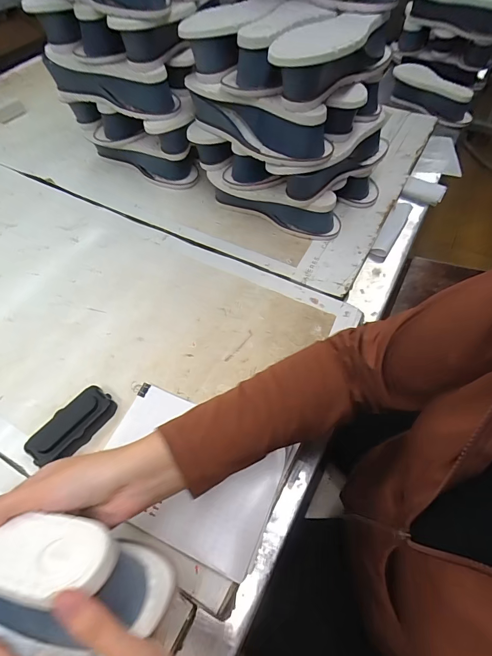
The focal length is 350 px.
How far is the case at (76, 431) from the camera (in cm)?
45.0
